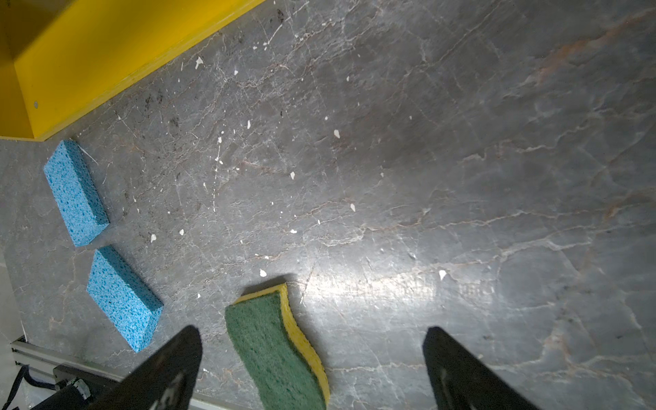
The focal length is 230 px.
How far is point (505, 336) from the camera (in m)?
0.16
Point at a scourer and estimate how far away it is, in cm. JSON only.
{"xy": [278, 356], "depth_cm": 20.5}
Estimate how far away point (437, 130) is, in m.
0.16
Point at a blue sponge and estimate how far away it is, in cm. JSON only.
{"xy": [117, 289], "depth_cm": 30.2}
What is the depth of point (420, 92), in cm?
15.9
